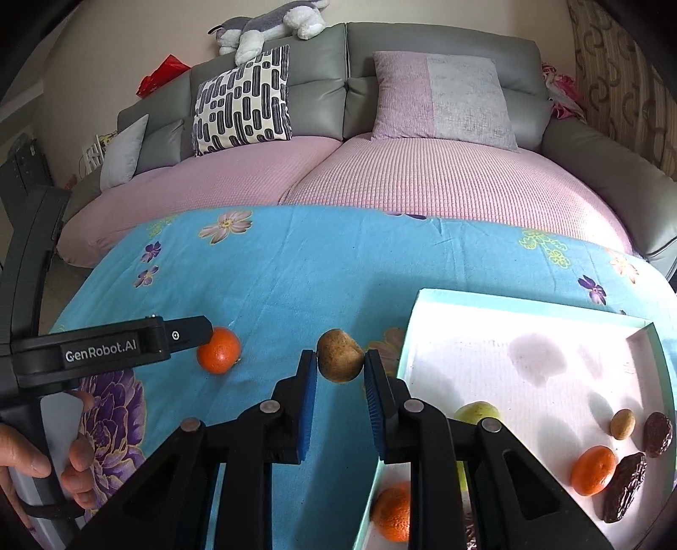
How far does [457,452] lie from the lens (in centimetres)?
6.5

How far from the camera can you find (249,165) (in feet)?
1.84

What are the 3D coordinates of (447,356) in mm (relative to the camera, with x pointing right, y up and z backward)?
(82, -49, -177)

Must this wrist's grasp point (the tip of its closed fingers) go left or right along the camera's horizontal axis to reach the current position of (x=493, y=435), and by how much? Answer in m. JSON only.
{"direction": "right", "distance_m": 0.048}

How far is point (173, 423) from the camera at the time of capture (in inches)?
6.17

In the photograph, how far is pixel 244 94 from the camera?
0.63 m

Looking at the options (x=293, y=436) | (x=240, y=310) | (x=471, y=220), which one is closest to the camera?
(x=293, y=436)

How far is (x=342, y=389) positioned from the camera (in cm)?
17.5

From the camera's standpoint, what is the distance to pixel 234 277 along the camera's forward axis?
0.27m

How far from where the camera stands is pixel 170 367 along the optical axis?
0.20 metres

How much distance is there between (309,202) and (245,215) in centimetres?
11.7

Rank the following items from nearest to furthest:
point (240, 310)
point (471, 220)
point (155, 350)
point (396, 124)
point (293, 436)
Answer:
point (293, 436) → point (155, 350) → point (240, 310) → point (471, 220) → point (396, 124)

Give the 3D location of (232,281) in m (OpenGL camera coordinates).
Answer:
(-0.114, 0.010, -0.265)

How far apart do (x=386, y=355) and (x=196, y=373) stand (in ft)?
0.52

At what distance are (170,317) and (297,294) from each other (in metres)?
0.15

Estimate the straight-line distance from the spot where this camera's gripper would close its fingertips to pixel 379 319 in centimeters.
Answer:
9.3

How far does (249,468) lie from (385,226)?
28.8 centimetres

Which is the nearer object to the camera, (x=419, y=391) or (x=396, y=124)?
(x=419, y=391)

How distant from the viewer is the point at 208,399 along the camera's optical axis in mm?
174

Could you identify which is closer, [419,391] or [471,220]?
[419,391]

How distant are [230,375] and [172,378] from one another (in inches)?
2.40

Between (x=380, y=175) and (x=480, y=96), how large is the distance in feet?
1.49

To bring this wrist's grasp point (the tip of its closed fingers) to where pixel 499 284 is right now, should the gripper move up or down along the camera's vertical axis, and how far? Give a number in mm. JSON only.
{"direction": "up", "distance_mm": 43}

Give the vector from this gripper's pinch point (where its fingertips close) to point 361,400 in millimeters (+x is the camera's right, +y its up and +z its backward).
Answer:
(15, -39, -38)

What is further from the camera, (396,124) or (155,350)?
(396,124)

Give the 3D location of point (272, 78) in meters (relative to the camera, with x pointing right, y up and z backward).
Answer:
(-0.219, 0.711, -0.630)

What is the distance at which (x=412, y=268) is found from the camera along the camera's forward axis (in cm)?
24.8
